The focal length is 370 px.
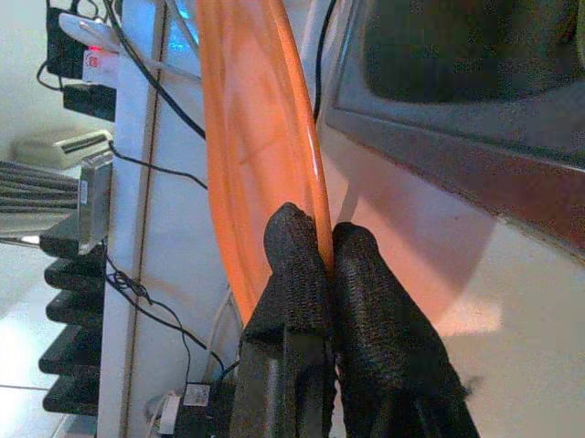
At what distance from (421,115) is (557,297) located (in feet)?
0.41

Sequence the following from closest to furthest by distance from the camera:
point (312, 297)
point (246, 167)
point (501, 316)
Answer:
point (312, 297), point (501, 316), point (246, 167)

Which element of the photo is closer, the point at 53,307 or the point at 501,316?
the point at 501,316

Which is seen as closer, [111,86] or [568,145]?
[568,145]

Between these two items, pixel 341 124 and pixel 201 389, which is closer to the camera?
pixel 341 124

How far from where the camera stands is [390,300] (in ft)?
0.22

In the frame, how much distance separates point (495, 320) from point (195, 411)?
1.680 ft

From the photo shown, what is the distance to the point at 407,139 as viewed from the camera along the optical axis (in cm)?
20.1

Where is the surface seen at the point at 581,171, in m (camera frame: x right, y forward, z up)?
(0.073, 0.092, 0.013)

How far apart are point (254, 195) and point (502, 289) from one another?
0.448 ft

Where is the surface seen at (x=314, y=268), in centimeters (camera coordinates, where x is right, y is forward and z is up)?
(0.4, 7.5, -0.9)

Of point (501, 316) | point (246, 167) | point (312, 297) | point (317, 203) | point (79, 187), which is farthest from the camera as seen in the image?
point (79, 187)

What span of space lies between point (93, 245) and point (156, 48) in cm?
24.9

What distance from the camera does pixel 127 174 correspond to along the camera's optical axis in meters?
0.46

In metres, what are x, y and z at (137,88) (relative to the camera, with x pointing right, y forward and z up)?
(-0.182, 0.430, 0.158)

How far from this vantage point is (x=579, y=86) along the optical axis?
0.10 metres

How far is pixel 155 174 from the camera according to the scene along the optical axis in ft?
1.57

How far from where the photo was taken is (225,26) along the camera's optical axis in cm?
19.6

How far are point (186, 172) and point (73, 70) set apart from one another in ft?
0.65

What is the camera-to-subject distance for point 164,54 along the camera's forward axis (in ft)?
1.41

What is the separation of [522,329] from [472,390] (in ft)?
0.10

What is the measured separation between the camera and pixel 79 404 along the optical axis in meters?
0.65

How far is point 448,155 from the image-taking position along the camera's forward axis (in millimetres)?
156
